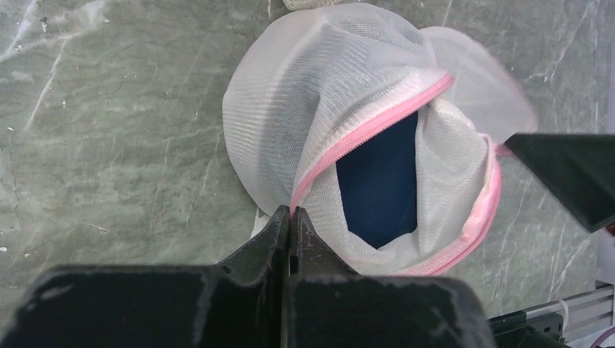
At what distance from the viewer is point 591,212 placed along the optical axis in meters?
0.200

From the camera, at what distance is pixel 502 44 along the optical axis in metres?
0.377

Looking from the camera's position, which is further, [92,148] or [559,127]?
[559,127]

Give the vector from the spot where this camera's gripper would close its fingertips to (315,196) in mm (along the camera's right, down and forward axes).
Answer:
(10, -7, 2)

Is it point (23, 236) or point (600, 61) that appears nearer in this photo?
point (23, 236)

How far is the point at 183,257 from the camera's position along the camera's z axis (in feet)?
0.722

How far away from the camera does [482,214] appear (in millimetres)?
203

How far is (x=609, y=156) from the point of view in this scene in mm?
195

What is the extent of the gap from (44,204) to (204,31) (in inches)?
5.88

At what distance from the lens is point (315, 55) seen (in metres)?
0.156

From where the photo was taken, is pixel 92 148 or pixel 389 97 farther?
pixel 92 148

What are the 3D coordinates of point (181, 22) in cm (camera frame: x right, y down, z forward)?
(-8.6, -10.5, 21.3)

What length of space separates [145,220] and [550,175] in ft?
0.915

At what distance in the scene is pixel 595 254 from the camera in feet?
1.702

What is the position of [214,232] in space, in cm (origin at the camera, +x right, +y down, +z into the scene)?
(-6.8, 4.1, 22.9)

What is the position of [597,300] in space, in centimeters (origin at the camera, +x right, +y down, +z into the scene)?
(49.5, 21.2, 52.7)

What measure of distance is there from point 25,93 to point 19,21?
4.0 cm

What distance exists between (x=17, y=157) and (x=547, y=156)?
33.6 cm

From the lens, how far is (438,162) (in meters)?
0.223

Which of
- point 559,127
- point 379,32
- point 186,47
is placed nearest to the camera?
point 379,32

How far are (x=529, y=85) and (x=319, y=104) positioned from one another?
1.305 feet

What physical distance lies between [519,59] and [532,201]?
0.190m

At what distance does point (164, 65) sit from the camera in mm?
209

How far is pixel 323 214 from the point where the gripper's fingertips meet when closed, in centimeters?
1.5

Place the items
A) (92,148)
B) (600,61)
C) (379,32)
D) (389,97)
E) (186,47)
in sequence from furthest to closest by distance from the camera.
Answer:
(600,61)
(186,47)
(92,148)
(379,32)
(389,97)

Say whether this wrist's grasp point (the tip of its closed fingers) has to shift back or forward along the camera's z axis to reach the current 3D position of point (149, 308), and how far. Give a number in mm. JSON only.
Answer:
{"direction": "back", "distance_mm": 118}

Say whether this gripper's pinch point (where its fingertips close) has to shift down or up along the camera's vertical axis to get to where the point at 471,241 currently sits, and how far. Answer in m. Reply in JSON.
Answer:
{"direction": "down", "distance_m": 0.024}
